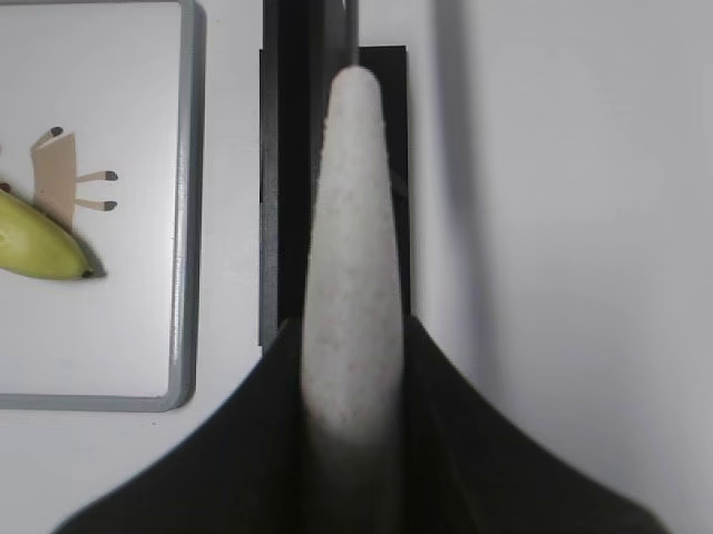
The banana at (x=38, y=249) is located 20.8 centimeters from the end effector's fingertips.
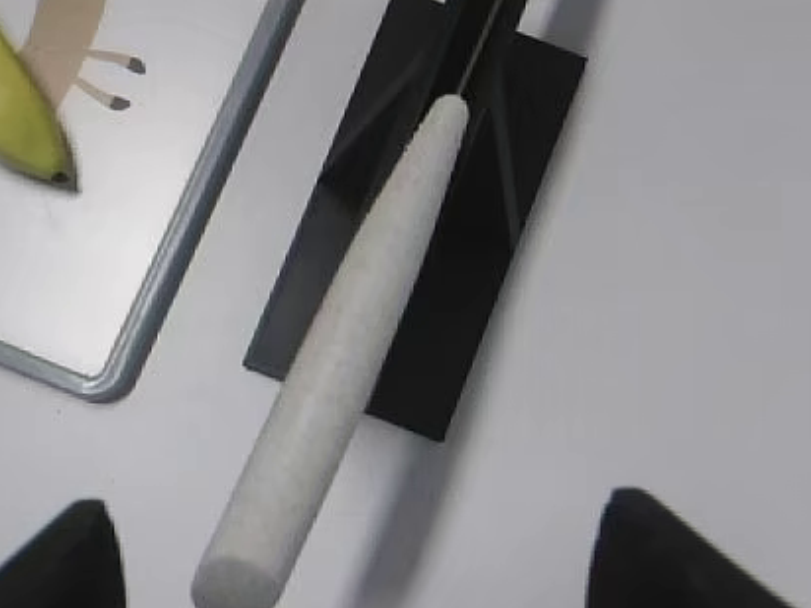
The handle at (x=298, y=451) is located 8.3 centimeters from the end effector's fingertips.
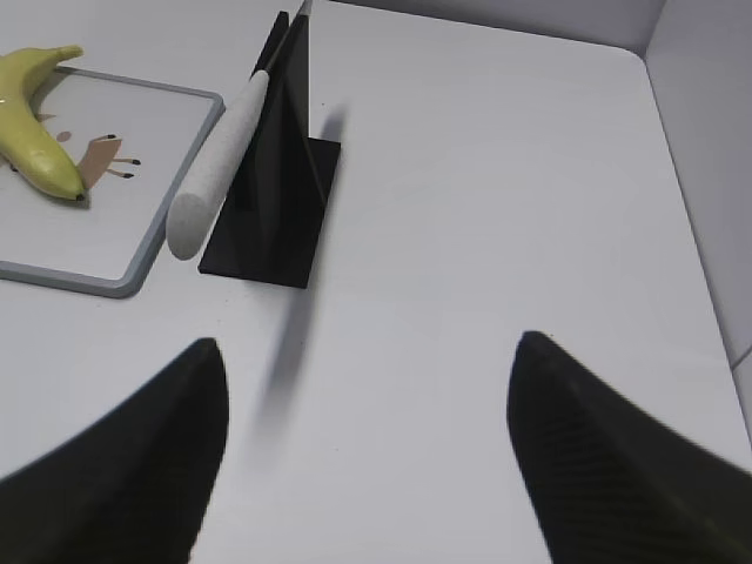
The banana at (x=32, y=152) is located 40.0 centimeters from the end effector's fingertips.
